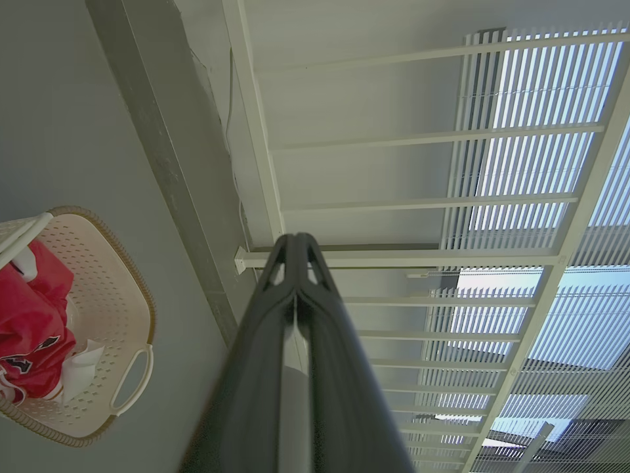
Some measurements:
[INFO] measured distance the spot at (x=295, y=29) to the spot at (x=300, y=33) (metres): 0.018
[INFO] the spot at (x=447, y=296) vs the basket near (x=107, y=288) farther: spot at (x=447, y=296)
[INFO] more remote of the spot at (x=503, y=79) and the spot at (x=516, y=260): spot at (x=516, y=260)
